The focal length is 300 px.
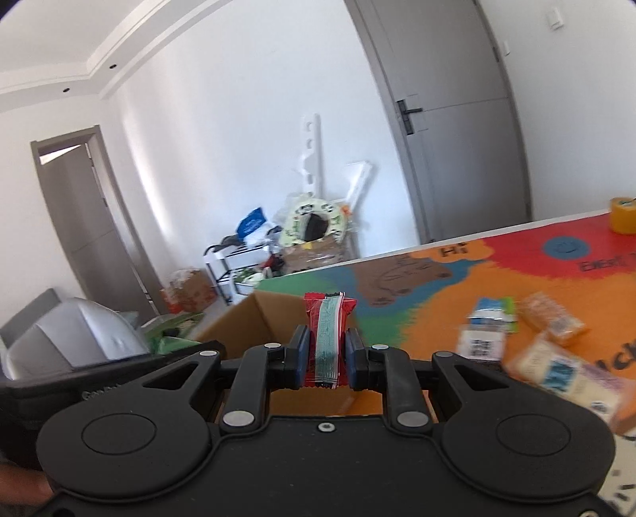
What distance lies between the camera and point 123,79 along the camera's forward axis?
71.71 inches

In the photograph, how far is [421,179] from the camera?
1.799 m

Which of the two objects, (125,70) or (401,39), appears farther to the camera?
(125,70)

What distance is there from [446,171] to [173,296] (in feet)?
8.087

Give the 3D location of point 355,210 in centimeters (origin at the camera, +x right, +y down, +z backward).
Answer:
(20.1, -34.9, -198.4)

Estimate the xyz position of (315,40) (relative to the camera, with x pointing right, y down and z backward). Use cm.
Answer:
(-7.2, -142.7, -153.1)

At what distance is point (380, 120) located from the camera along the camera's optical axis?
1692mm

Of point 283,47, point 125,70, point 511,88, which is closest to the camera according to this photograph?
point 511,88

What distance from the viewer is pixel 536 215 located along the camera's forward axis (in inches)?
63.41

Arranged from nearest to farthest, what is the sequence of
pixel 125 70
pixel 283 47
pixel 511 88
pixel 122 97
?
pixel 511 88
pixel 283 47
pixel 125 70
pixel 122 97

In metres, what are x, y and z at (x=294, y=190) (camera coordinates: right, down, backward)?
(-0.218, -0.496, -2.019)

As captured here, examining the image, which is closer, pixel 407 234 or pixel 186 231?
pixel 407 234

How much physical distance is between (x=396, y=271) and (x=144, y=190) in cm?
265.1

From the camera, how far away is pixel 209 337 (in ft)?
1.050

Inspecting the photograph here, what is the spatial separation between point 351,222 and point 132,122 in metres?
2.141

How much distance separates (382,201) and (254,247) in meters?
0.946

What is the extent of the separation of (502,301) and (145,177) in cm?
280.5

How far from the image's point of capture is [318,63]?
5.255 feet

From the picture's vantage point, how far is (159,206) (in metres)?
2.355

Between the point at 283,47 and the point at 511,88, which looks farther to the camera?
the point at 283,47

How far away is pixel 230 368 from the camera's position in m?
0.086

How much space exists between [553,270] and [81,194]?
3.076m

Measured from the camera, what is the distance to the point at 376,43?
4.821 ft
